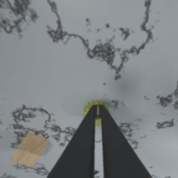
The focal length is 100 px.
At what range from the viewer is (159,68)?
0.485ft

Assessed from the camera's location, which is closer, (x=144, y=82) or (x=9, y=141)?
(x=144, y=82)

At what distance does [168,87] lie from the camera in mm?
161

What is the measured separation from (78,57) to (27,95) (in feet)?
0.37

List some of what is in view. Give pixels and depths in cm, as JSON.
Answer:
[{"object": "block", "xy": [29, 150], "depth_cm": 21.2}]

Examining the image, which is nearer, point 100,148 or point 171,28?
point 171,28

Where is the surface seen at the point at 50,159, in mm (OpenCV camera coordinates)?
(-101, 186, 285)

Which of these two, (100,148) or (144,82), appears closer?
(144,82)

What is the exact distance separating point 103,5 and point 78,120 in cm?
18.8

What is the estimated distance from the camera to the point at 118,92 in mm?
173

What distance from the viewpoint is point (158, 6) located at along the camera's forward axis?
114 mm

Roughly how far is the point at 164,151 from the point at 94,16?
32.6 cm

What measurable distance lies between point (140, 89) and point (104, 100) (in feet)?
0.21

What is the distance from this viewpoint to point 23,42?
0.15 meters

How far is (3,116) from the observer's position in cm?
21.8

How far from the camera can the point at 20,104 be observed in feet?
0.66

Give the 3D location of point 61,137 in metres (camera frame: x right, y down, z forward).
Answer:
(-0.062, 0.109, 0.239)

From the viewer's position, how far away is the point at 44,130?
9.09 inches
